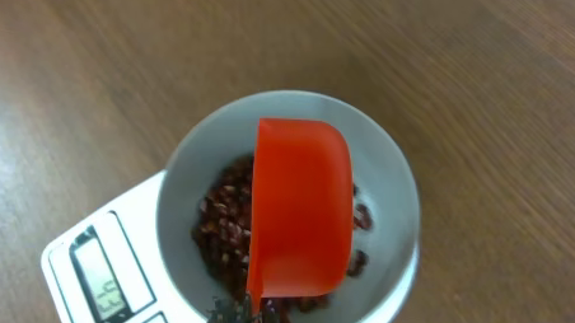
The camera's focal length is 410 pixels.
How far would I have to move to get from pixel (191, 38) to pixel (143, 82) in a straight line? (in centimeters) Answer: 5.4
distance from camera to pixel (143, 82)? (in centimeters) Answer: 32.4
Let me know the depth of pixel (139, 97). (in centimeters) Answer: 31.8
How much distance separates the camera from pixel (159, 160)? (in centimeters) Answer: 29.6
For the log: distance between pixel (159, 160) and pixel (182, 207)? (in centimeters) Answer: 10.2
Need depth of pixel (152, 89) from the camera. (in centimeters) Answer: 32.0
How far is pixel (182, 207) from where the picture was taken? (in centimeters) Answer: 20.5
